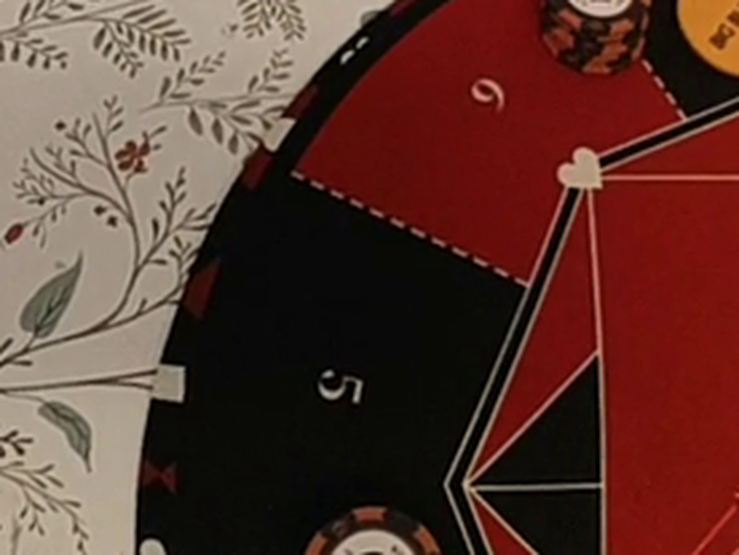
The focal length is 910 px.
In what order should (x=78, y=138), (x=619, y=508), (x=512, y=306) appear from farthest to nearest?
(x=78, y=138), (x=512, y=306), (x=619, y=508)

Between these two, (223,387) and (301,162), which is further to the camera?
(301,162)

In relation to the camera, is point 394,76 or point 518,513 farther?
point 394,76

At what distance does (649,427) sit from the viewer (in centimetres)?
27.5

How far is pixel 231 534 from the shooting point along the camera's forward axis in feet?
0.879

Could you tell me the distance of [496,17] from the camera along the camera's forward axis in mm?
327

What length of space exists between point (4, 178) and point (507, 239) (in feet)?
0.592

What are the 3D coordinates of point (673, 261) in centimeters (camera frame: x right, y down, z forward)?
(10.1, -0.4, 29.3)

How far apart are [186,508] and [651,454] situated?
0.471 feet

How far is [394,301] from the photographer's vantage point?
0.292m

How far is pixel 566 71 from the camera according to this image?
31.8 cm

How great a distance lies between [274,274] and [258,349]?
0.025 meters

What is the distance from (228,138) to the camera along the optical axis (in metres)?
0.316

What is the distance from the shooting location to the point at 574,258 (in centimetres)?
29.4

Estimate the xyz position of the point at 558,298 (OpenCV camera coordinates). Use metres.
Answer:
(0.061, 0.007, 0.290)

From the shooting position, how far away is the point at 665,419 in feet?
0.904

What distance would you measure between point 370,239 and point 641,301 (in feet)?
0.298

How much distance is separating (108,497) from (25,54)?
175 mm

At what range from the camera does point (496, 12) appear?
32.7 cm

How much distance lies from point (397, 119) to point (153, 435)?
13.5 cm

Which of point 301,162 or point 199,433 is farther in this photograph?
point 301,162

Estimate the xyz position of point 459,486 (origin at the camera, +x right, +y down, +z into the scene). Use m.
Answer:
(0.027, 0.063, 0.271)

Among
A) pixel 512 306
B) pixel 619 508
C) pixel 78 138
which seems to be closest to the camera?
pixel 619 508
